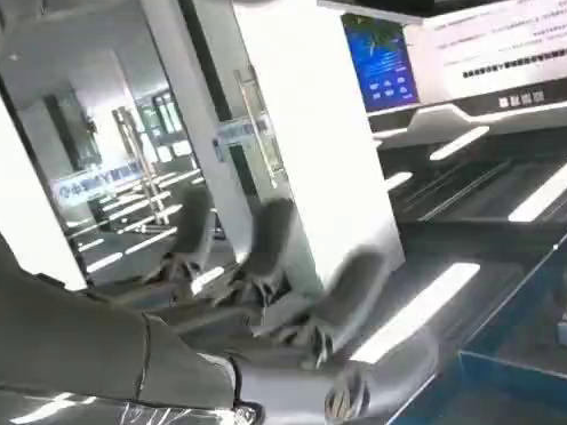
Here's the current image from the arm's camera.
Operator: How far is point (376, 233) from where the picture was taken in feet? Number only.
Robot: 13
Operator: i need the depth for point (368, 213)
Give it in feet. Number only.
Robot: 13
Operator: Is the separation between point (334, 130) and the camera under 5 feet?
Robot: no
